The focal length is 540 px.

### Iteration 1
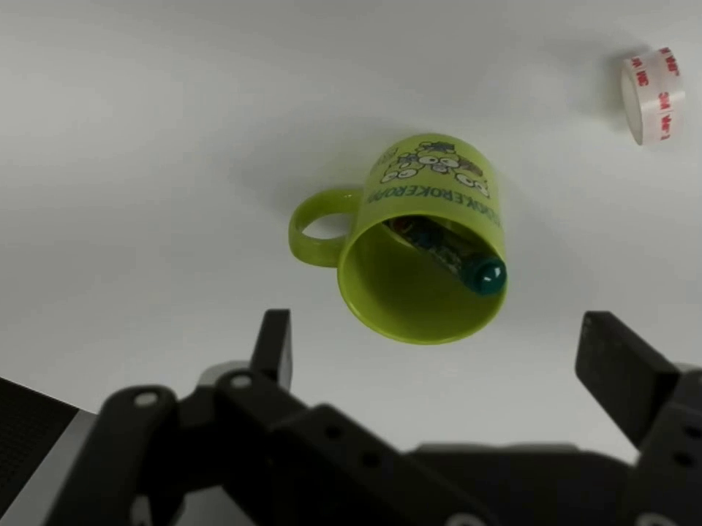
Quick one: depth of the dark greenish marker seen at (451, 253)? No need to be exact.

Roughly 263 millimeters.


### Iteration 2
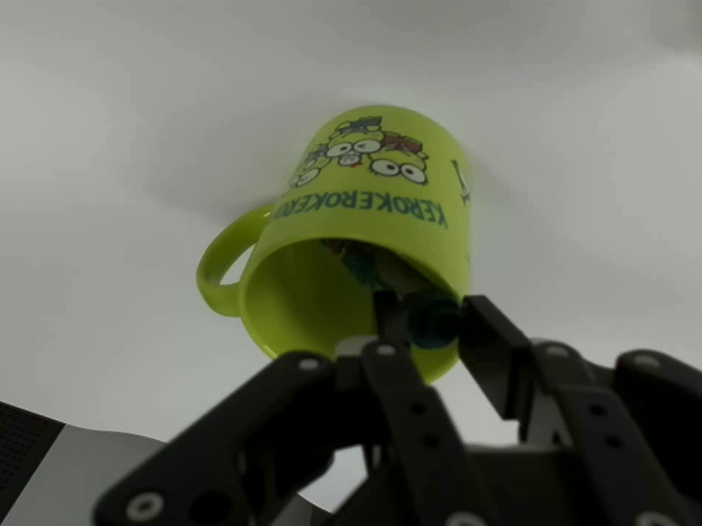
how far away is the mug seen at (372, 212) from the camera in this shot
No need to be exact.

The camera is 169 millimeters from the mug seen at (372, 212).

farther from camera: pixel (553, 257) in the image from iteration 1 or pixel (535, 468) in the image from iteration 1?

I think pixel (553, 257) in the image from iteration 1.

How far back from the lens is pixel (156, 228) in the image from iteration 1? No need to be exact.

It's roughly 401 millimeters from the lens.


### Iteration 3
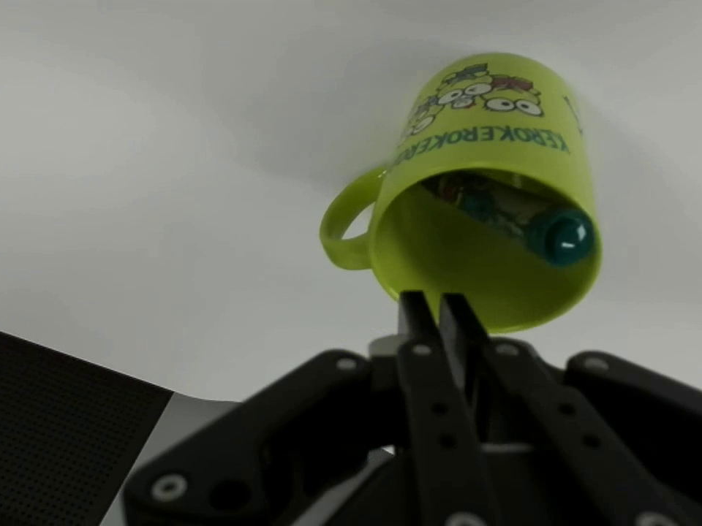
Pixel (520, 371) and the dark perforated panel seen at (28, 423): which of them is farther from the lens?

The dark perforated panel seen at (28, 423) is more distant.

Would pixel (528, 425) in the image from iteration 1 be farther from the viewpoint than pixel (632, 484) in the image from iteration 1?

yes

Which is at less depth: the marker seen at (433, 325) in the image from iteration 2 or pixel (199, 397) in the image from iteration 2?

The marker seen at (433, 325) in the image from iteration 2 is nearer.


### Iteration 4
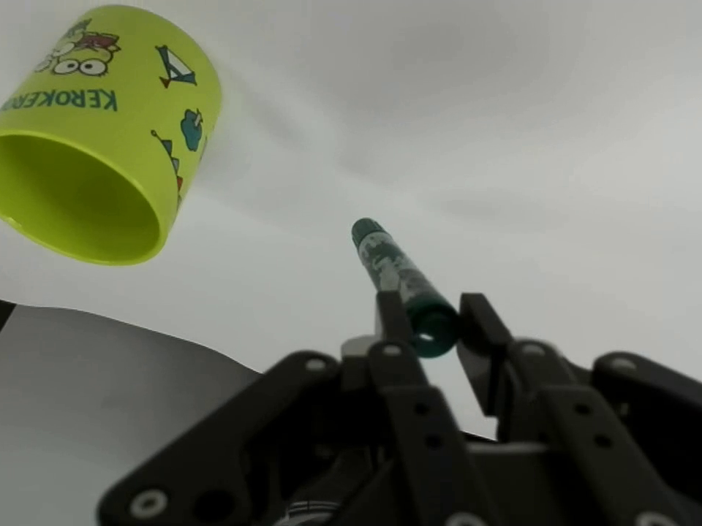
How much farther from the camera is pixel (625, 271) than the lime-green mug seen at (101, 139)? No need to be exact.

Around 160 millimeters, I think.

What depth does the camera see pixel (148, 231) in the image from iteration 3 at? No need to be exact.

About 377 millimeters.

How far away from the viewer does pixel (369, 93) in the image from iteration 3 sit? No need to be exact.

Somewhere near 268 millimeters.

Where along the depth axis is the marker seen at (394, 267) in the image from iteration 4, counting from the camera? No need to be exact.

201 millimeters from the camera.

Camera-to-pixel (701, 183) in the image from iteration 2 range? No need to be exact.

238 millimeters.

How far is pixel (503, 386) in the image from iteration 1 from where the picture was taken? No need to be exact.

Somewhere near 439 millimeters.

